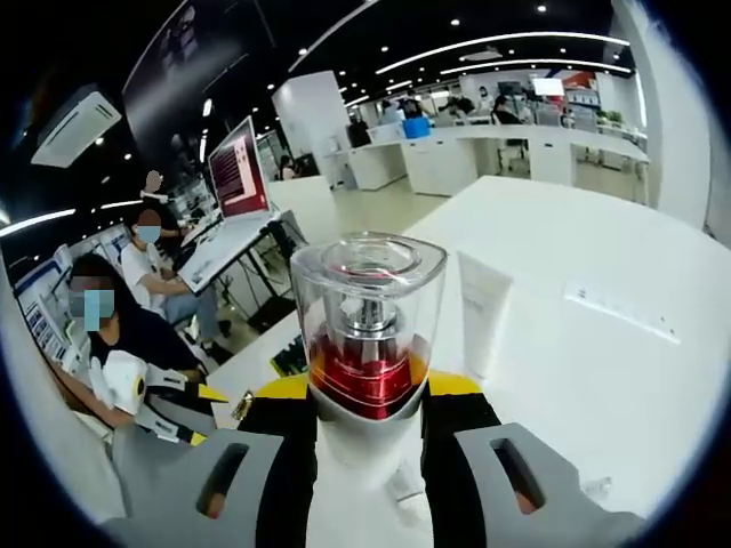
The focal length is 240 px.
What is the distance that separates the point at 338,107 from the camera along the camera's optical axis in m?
3.887

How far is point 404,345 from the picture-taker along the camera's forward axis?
0.233 ft

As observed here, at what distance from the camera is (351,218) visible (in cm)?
305.1

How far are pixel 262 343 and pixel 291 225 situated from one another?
5.483 feet

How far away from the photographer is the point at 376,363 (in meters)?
0.069

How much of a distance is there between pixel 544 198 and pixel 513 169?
3.030 metres

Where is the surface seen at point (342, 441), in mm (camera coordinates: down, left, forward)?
(74, 11, 85)

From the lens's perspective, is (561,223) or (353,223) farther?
(353,223)

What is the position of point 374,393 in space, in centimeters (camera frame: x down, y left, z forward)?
(4.0, -0.2, 7.0)

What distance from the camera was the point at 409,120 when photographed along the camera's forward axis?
8.203 feet

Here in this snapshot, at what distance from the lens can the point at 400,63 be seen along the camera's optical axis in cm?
396.9

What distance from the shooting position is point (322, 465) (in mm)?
231

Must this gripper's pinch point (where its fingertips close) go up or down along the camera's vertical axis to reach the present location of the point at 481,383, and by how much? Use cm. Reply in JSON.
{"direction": "down", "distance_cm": 9.5}

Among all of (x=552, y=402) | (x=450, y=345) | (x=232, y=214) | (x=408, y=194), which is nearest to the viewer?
(x=552, y=402)

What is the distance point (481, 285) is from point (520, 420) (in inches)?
7.55

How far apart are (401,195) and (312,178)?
161.0 centimetres

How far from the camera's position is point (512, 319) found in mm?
331

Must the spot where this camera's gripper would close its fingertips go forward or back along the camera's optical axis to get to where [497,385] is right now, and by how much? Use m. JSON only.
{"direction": "forward", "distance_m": 0.129}

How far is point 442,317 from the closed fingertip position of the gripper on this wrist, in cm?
28.2

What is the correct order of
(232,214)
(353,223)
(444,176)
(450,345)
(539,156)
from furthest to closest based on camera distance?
(353,223), (444,176), (539,156), (232,214), (450,345)

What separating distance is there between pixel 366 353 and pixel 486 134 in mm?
2653

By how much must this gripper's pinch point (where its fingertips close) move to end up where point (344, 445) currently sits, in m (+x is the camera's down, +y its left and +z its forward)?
(0.023, 0.022, -0.042)

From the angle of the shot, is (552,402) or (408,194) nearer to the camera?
(552,402)

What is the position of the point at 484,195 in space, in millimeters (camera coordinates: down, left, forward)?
(-249, -395, 724)

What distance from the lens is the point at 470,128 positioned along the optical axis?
2.585 meters

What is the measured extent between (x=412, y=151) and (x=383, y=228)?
1.083 m
